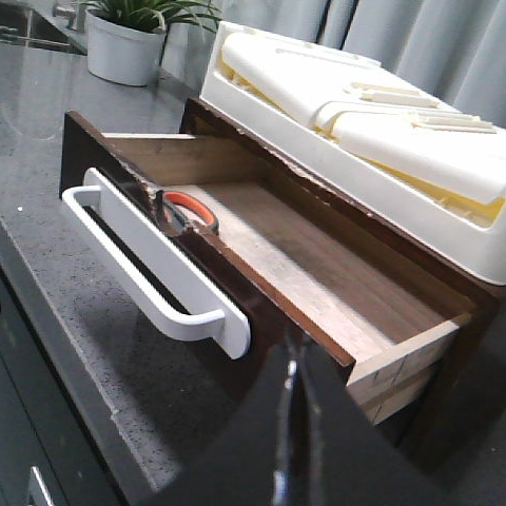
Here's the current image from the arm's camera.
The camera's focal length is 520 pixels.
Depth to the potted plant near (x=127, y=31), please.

The potted plant near (x=127, y=31) sits about 105.1 centimetres away.

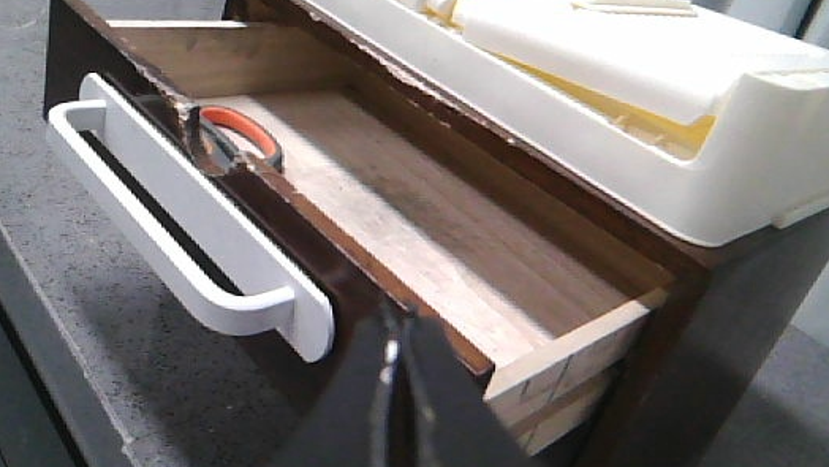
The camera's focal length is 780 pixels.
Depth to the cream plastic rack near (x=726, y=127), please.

The cream plastic rack near (x=726, y=127) sits about 30.0 centimetres away.

